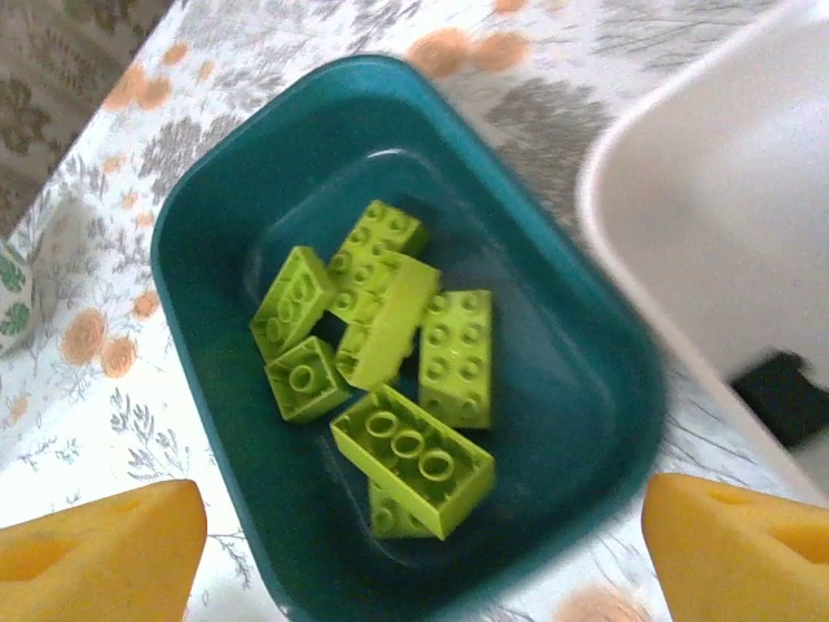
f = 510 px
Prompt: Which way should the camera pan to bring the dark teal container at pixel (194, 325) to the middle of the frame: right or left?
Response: Left

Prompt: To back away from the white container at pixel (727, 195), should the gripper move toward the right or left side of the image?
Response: Left

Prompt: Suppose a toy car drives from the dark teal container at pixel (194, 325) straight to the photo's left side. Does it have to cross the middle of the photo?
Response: No

